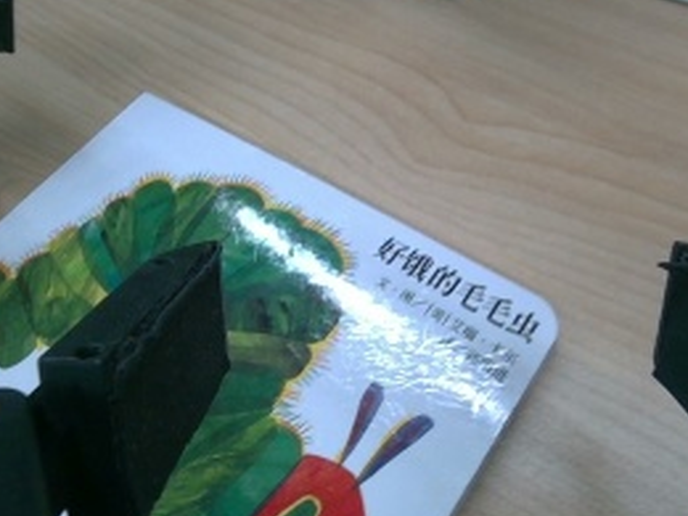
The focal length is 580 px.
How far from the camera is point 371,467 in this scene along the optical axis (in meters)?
0.141

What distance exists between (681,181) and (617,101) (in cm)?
3.9

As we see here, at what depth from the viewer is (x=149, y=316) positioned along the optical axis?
0.075m

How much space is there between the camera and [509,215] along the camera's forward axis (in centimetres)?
18.1

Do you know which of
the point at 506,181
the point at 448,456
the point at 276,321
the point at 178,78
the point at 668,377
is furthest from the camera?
the point at 178,78

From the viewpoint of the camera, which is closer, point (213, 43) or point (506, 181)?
point (506, 181)

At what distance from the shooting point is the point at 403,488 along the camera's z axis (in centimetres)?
13.7

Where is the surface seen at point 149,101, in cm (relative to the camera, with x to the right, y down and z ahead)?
(-7.5, -6.1, 22.8)

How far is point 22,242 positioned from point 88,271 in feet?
0.105

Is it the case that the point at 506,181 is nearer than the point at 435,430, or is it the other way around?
the point at 435,430

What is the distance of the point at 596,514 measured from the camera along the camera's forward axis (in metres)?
0.134

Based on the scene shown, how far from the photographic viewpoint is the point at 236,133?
23.0 centimetres

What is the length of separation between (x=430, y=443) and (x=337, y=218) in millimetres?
73

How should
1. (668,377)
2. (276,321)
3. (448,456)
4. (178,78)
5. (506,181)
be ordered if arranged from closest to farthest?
(668,377) < (448,456) < (276,321) < (506,181) < (178,78)

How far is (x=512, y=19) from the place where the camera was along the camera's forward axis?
0.228 metres

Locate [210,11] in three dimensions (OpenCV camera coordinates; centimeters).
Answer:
(-6.4, -11.9, 27.8)

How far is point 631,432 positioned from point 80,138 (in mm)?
233

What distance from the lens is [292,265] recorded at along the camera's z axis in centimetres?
17.4

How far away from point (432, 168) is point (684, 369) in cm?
12.2

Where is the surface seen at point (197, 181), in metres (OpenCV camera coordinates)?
(-0.050, -0.026, 0.200)

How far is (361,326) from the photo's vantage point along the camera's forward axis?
0.526ft

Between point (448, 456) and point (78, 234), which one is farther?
point (78, 234)

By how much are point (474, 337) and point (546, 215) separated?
0.052 meters
